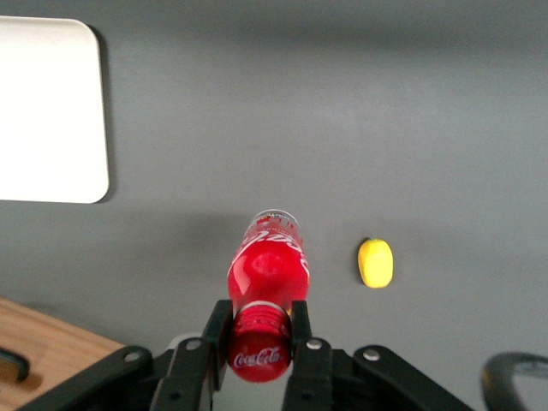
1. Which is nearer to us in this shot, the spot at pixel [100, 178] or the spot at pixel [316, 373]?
the spot at pixel [316, 373]
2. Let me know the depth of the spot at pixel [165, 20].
about 18.3 inches
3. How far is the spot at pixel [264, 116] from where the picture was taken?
about 19.4 inches
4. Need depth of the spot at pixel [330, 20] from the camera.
about 18.2 inches
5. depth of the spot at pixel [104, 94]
about 19.2 inches
